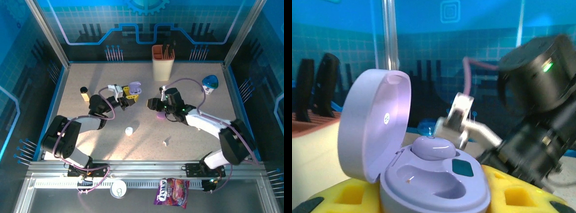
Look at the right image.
what is distance of the open lilac case at pixel [434, 184] to the camera 2.7 inches
What's the camera's distance to pixel [417, 94]? 33.2 inches
pixel [400, 160] or pixel [457, 10] nearer to camera pixel [400, 160]
Is pixel [294, 30] less than 9 inches from the camera? True or false? false
